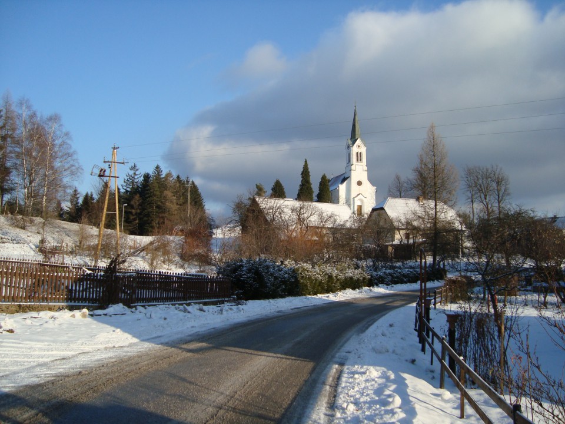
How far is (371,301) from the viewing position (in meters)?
26.5

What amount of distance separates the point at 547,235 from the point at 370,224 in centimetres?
3457

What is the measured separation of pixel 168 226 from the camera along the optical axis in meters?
52.6

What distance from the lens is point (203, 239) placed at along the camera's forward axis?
4356 centimetres

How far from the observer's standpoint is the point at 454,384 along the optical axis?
27.2ft

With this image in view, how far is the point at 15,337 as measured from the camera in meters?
9.67

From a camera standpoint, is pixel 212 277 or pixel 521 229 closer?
pixel 521 229

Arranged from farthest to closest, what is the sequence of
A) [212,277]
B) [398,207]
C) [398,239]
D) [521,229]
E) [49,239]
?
[398,207], [398,239], [49,239], [212,277], [521,229]

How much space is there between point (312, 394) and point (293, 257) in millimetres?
26067

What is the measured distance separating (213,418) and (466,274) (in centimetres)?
1677

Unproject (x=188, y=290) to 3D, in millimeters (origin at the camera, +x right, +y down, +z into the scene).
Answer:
(-4076, 3390, 18031)

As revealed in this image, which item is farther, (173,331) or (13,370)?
(173,331)

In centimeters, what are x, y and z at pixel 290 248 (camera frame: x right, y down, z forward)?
(65, 303, 3438)

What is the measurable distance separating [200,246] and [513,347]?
106 feet

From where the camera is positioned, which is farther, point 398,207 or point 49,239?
point 398,207

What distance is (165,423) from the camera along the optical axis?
16.9 feet

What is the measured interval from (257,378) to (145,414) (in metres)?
2.46

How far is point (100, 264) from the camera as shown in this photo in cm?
3281

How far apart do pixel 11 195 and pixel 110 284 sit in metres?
40.1

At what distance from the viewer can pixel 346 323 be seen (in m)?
15.7

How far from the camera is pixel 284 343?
36.6 ft

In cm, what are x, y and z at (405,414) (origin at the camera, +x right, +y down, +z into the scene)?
(171, 281, 582)

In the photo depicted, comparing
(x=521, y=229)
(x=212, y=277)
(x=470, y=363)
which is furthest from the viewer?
(x=212, y=277)
